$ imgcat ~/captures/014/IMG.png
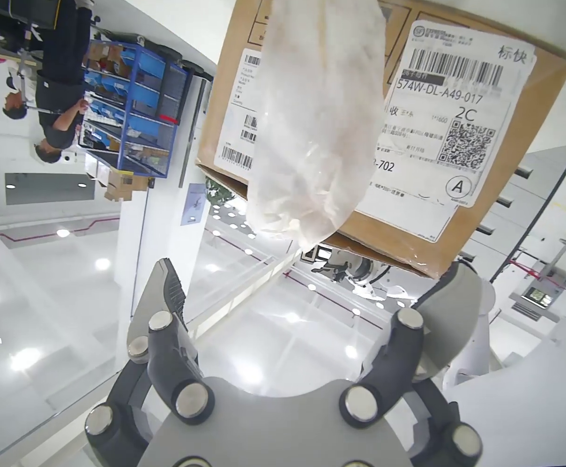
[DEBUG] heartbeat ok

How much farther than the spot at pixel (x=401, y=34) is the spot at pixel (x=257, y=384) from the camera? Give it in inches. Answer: 130.5 inches
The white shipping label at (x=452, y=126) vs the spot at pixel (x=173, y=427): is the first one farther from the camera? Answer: Yes
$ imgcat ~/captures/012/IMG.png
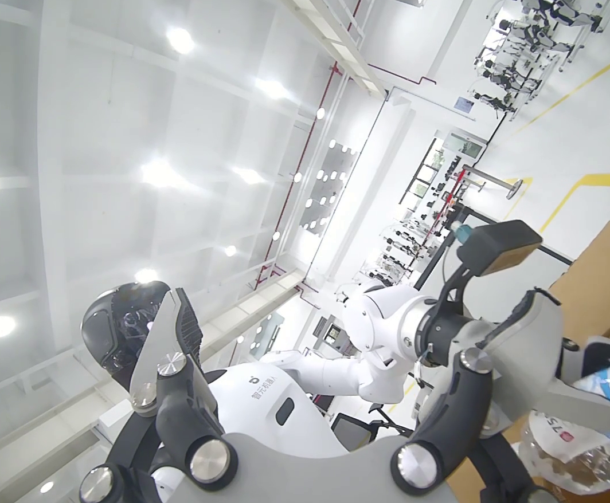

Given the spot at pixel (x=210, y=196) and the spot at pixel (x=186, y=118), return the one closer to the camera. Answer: The spot at pixel (x=186, y=118)
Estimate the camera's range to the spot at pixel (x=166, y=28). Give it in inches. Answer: 110.8 inches
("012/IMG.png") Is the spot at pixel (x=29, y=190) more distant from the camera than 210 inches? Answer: No
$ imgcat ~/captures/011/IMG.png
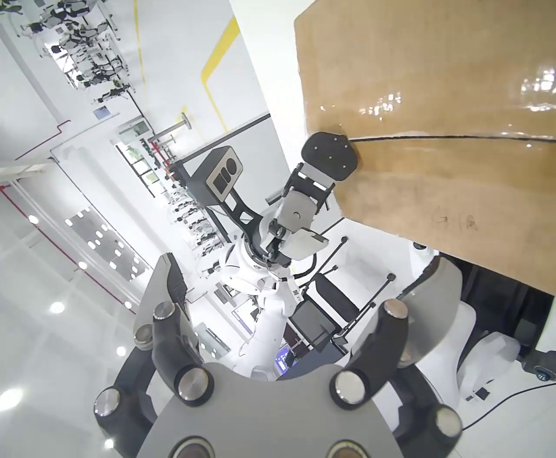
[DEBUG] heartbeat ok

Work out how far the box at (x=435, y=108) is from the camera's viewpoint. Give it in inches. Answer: 5.5 inches
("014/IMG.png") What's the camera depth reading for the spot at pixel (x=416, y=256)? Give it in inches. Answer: 6.7 inches
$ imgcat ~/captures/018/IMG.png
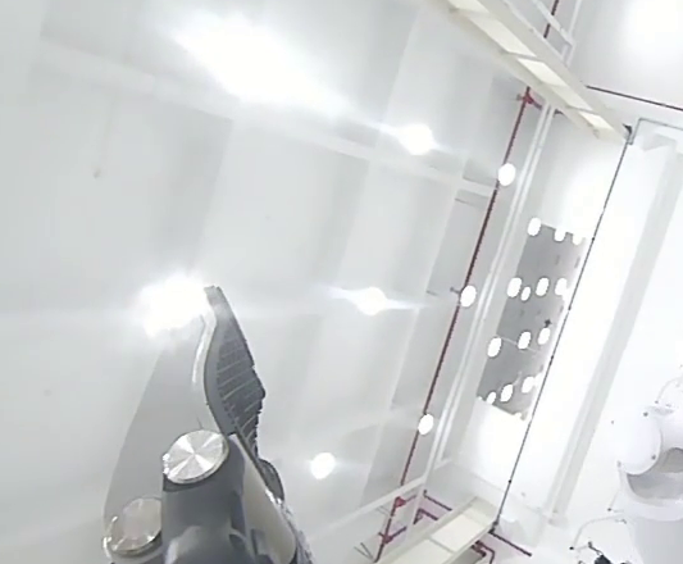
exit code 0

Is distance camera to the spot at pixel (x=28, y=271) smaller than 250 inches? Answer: Yes
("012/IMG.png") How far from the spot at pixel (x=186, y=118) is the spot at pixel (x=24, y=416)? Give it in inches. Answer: 153.3 inches
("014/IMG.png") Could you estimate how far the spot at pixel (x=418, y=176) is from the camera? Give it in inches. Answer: 6.2 inches
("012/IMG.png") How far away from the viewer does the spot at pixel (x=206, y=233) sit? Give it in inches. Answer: 170.7 inches
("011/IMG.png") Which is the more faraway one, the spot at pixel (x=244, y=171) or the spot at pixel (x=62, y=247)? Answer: The spot at pixel (x=62, y=247)
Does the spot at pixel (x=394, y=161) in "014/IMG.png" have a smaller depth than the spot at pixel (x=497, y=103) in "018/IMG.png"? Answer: Yes
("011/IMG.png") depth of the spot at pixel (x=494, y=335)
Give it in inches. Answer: 15.8 inches
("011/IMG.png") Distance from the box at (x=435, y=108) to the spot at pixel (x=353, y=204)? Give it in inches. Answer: 5.8 inches
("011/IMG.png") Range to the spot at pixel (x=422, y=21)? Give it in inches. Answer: 4.5 inches
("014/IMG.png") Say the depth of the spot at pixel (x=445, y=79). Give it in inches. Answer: 5.5 inches
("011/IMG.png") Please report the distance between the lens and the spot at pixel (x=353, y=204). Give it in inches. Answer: 10.9 inches
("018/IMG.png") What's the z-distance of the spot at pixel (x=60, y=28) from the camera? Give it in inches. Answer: 127.4 inches
